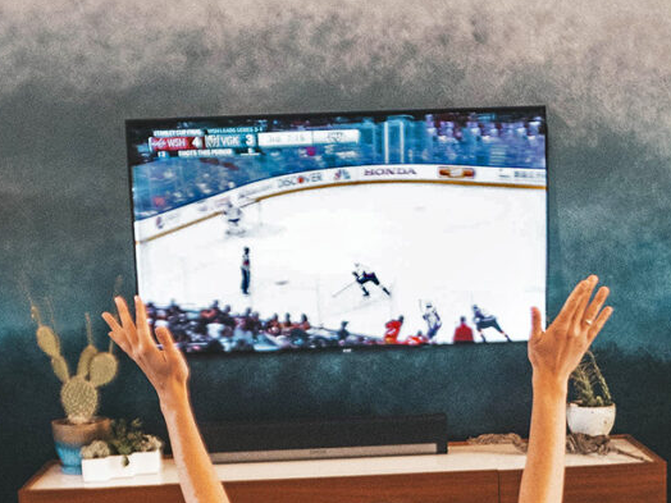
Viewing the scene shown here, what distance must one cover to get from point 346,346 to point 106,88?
126 cm

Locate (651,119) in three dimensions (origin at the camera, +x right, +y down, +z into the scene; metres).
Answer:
(1.15, -0.48, 3.55)

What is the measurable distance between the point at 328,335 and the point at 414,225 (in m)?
0.50

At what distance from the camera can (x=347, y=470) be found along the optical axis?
10.6ft

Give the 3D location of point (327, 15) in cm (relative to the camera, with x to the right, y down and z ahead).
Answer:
(-3, -84, 353)

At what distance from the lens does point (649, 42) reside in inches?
140

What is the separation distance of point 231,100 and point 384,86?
55 cm

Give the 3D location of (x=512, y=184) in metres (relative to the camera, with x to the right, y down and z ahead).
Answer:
(0.64, -0.24, 3.50)

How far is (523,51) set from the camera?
3540 millimetres

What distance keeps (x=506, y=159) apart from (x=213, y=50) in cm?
112

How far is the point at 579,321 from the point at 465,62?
7.58 feet

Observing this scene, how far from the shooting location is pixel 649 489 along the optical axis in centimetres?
320

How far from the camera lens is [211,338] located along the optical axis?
352 cm

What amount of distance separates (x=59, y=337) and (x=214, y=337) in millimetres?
583

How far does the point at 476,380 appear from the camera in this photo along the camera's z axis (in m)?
3.60

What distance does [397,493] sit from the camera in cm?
315

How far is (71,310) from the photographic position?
141 inches

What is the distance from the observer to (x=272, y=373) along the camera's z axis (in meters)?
3.60
